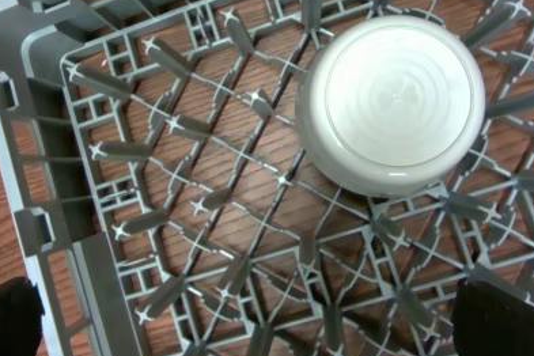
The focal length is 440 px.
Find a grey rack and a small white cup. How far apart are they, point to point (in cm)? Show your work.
Grey rack: at (139, 116), depth ≈ 36.6 cm
Small white cup: at (390, 102), depth ≈ 25.2 cm
Offset in the image plane ≈ 17.1 cm
Depth offset = 36.6 - 25.2 = 11.4 cm
Total distance = sqrt(offset in the image plane^2 + depth offset^2) = sqrt(17.1^2 + 11.4^2) = 20.6 cm
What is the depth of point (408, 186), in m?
0.259
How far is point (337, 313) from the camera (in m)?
0.327
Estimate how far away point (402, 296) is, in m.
0.312
